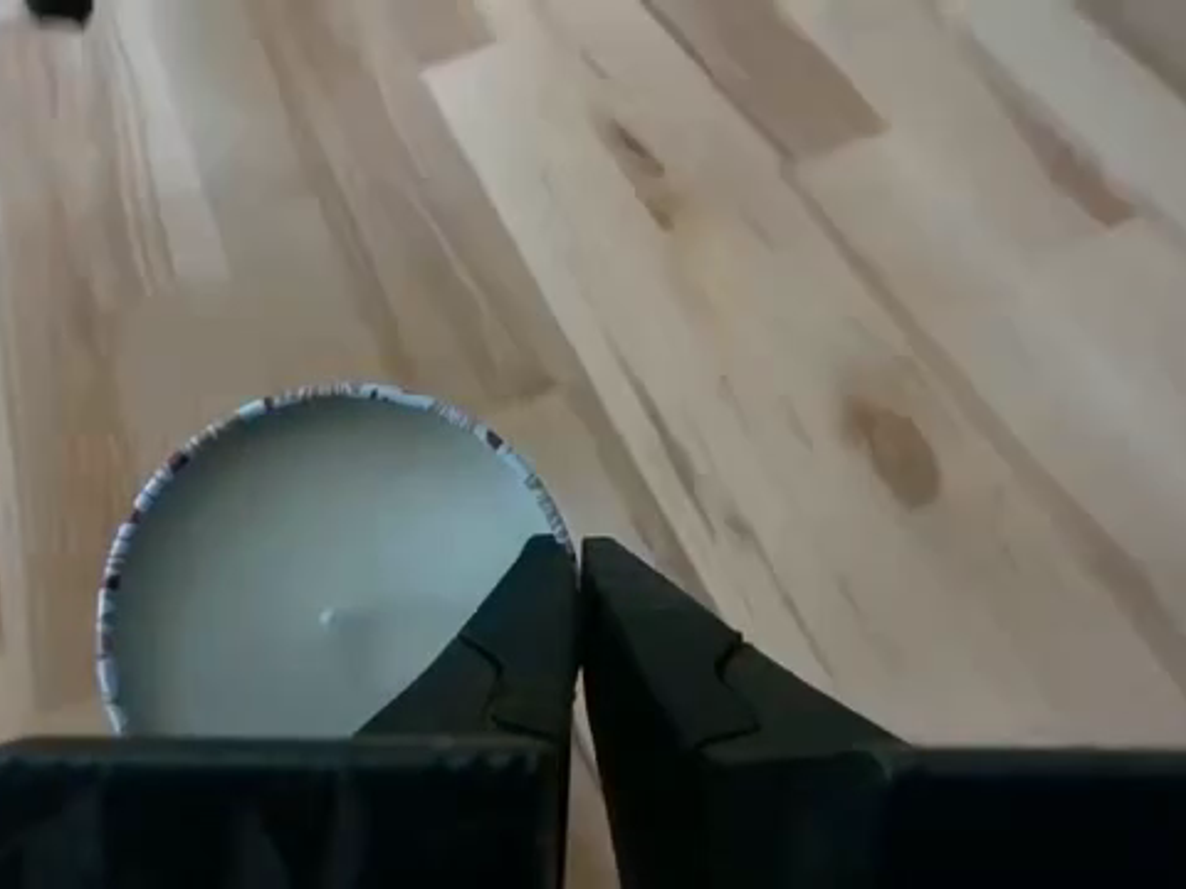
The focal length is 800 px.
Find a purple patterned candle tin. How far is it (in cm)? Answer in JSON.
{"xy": [324, 534], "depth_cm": 10.3}
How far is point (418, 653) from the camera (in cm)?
10.2
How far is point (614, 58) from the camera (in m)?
0.291
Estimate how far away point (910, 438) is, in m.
0.219
